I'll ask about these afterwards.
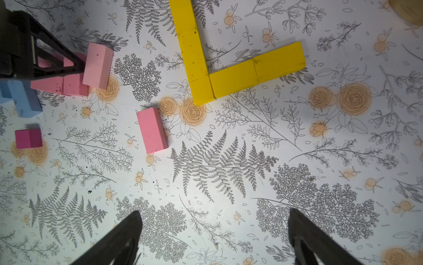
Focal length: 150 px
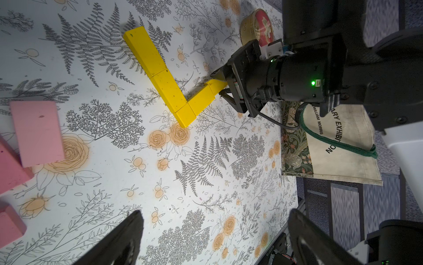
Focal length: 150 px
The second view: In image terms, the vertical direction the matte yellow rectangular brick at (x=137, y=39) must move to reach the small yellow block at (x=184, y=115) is down.
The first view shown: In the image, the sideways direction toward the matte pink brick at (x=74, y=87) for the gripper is left.
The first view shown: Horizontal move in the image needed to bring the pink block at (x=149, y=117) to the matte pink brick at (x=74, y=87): left.
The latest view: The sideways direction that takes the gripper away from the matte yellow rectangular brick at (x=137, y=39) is right.
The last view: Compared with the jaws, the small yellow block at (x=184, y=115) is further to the left in the image.
